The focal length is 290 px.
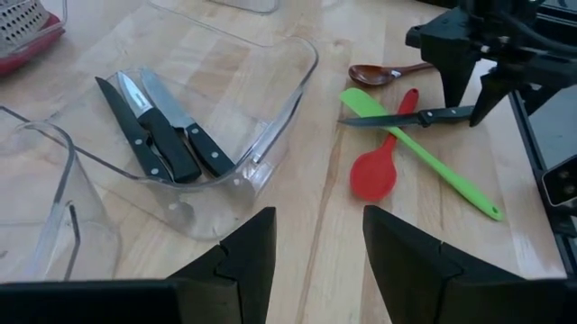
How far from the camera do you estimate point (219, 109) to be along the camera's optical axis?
0.32 meters

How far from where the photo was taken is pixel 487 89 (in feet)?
0.94

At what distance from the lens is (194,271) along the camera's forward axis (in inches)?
2.40

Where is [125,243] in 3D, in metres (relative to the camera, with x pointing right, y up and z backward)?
(-0.127, -0.060, -0.223)

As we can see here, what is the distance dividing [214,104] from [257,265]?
0.28 meters

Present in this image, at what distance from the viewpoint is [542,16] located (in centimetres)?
52.7

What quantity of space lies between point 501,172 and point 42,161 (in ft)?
1.48

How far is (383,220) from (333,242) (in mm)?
157

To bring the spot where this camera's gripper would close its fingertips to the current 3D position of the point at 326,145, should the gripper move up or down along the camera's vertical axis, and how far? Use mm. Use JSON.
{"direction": "up", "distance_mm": 40}

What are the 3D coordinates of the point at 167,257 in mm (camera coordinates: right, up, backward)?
(-93, -70, -219)

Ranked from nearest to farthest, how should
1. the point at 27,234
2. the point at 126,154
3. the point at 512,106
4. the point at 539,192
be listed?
the point at 27,234, the point at 126,154, the point at 539,192, the point at 512,106

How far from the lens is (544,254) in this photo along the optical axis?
25.5 cm

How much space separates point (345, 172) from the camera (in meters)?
0.29

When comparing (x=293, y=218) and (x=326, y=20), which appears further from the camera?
(x=326, y=20)

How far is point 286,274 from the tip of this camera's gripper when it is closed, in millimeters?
128

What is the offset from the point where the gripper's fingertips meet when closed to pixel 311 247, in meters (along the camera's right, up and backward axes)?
(0.007, -0.048, -0.126)

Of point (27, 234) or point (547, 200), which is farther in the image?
point (547, 200)

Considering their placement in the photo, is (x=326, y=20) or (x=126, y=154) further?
(x=326, y=20)

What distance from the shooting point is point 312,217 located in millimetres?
253

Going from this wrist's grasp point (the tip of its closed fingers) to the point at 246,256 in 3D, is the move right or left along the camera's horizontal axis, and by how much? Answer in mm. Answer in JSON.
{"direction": "left", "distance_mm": 20}

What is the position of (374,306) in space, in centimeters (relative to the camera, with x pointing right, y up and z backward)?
(6.1, -10.4, -21.2)

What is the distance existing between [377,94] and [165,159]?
0.26 metres

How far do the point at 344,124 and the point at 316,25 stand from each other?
8.36 inches

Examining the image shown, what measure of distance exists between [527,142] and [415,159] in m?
0.16

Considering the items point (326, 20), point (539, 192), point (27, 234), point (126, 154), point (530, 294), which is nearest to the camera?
point (530, 294)

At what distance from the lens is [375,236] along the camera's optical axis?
0.09 m

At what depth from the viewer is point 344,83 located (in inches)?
14.73
